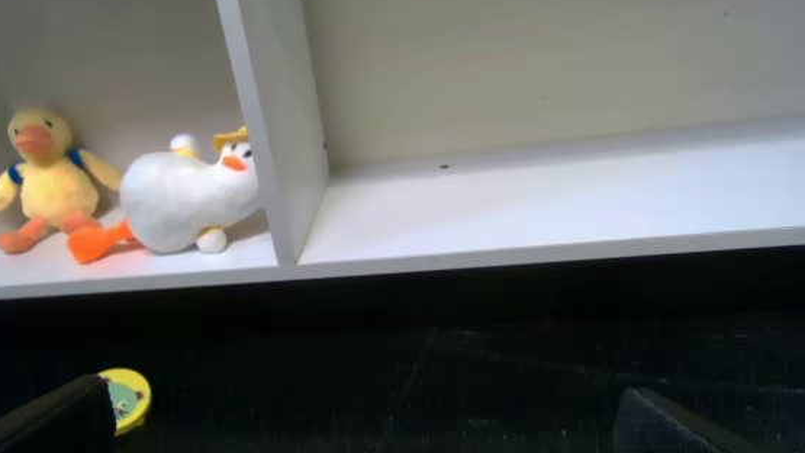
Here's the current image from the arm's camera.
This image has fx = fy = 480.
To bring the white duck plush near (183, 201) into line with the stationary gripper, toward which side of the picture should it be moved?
right
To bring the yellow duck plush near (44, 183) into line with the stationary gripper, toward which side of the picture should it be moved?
right
